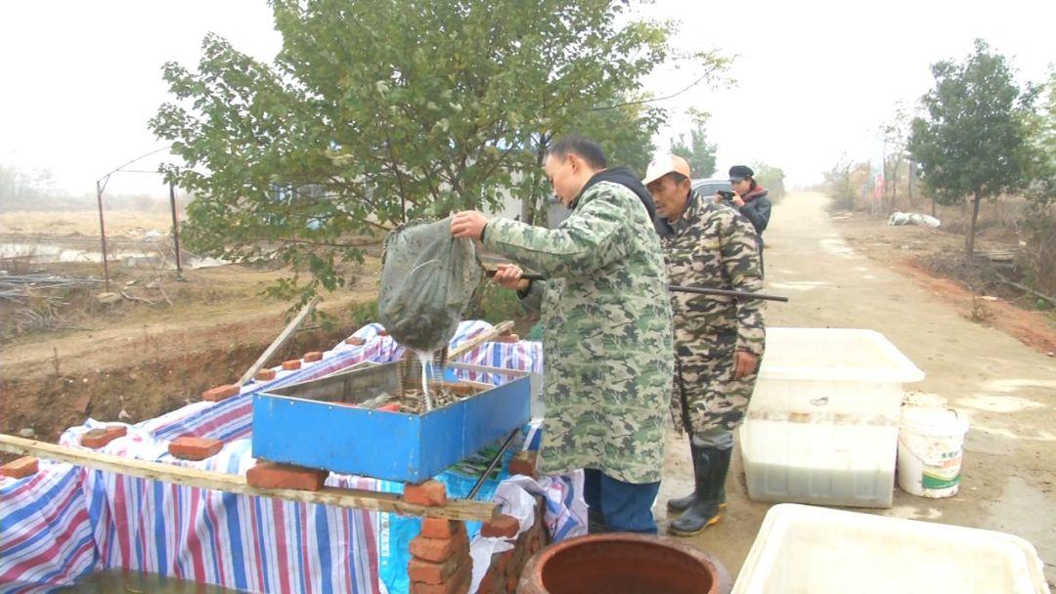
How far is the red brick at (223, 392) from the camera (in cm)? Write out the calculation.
Opposite edges: (202, 398), (240, 387)
Physical size ≈ 20.5 cm
Size in pixels = √((240 - 202)² + (398 - 387)²) = 40 px
Focal length ≈ 730 px
Distance = focal length · physical size / size in pixels = 730 · 20.5 / 40 = 374.1 cm
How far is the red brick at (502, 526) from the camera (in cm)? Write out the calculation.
Opposite edges: (481, 526), (519, 527)
Physical size ≈ 13.8 cm
Size in pixels = √((519 - 481)² + (527 - 526)²) = 38 px
Distance = focal length · physical size / size in pixels = 730 · 13.8 / 38 = 265.1 cm
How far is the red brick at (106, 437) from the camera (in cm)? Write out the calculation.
Opposite edges: (80, 442), (127, 431)
Physical size ≈ 20.0 cm
Size in pixels = √((127 - 80)² + (442 - 431)²) = 48 px
Distance = focal length · physical size / size in pixels = 730 · 20.0 / 48 = 304.2 cm
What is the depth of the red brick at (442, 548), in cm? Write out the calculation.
Opposite edges: (409, 550), (468, 548)
Physical size ≈ 19.6 cm
Size in pixels = √((468 - 409)² + (550 - 548)²) = 59 px
Distance = focal length · physical size / size in pixels = 730 · 19.6 / 59 = 242.5 cm
